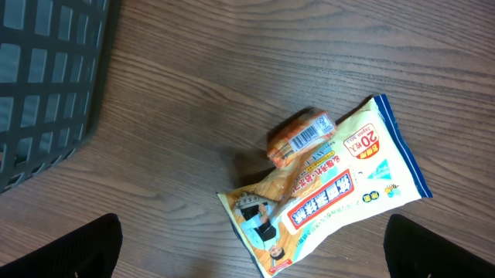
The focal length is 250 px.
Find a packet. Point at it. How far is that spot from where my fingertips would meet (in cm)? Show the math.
Where the fingertips would meet: pixel (246, 228), depth ≈ 9.5 cm
Packet: pixel (353, 177), depth ≈ 28.3 cm
Forward = object depth − fingertip depth = 28.3 − 9.5 = 18.8 cm
Right of the fingertips ≈ 11.9 cm
Down from the fingertips ≈ 1.0 cm
Total distance = √(forward² + right² + down²) = √(18.8² + 11.9² + 1.0²) = 22.3 cm
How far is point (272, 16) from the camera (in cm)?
28.3
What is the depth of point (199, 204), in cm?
33.2
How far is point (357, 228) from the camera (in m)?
0.323
